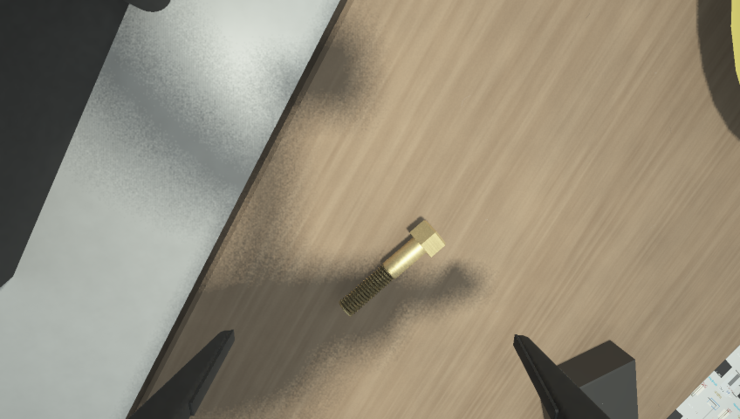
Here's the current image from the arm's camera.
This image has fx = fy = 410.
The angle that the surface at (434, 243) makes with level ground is 0 deg.
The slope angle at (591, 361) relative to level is 90 deg.
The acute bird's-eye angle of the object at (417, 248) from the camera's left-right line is 38 deg.
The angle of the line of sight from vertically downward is 24 deg.
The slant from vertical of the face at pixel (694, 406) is 90 deg.
